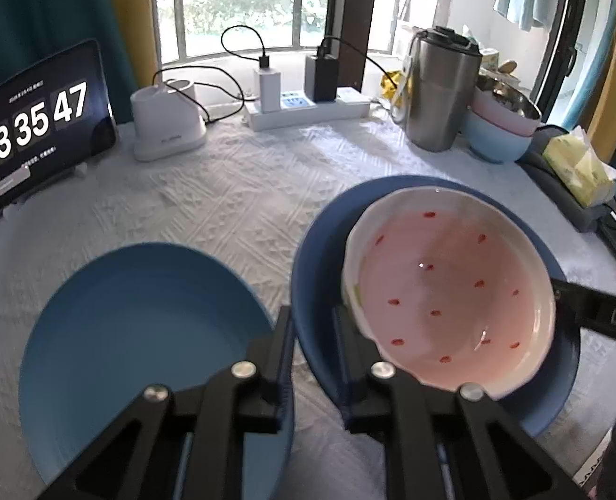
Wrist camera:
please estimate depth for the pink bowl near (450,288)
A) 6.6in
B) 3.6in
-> A) 6.6in
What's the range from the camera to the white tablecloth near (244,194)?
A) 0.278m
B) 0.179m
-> A) 0.278m
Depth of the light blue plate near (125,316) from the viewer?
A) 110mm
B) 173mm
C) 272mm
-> B) 173mm
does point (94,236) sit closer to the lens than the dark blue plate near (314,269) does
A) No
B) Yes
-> A) No
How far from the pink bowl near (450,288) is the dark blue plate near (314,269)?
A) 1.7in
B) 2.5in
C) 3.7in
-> C) 3.7in
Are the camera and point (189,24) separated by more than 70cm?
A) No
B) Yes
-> B) Yes
